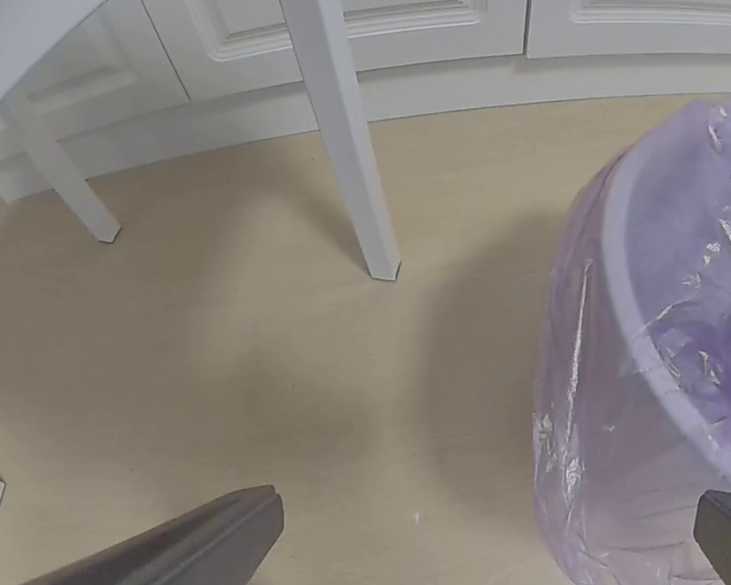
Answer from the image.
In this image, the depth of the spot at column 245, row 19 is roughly 44.6 cm.
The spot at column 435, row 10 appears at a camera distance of 43.7 cm.
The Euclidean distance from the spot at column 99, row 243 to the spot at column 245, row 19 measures 33.0 cm.
